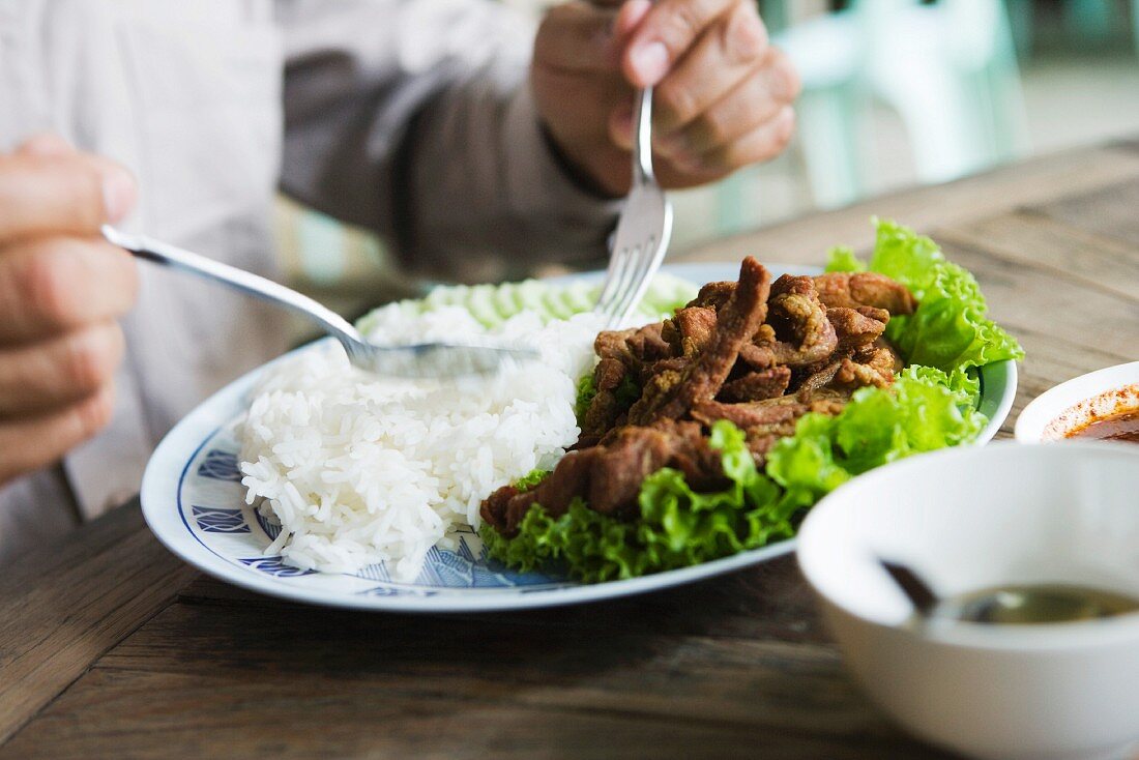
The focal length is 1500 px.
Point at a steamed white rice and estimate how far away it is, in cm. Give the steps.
Pixel: (403, 442)
Edges: (250, 500), (591, 363)
Size in pixels = sqrt((591 - 250)**2 + (500 - 363)**2) = 367 px
Actual size ~ 11.3 cm
Distance = focal length * actual size / size in pixels = 1500 * 11.3 / 367 = 46.2 cm
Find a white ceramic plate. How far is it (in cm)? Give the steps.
Pixel: (450, 578)
Edges: (156, 530), (997, 428)
Size in pixels = sqrt((997 - 156)**2 + (530 - 428)**2) = 847 px
Actual size ~ 24.1 cm
Distance = focal length * actual size / size in pixels = 1500 * 24.1 / 847 = 42.7 cm
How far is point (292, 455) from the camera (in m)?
0.453
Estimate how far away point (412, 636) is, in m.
0.400
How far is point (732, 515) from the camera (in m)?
0.398
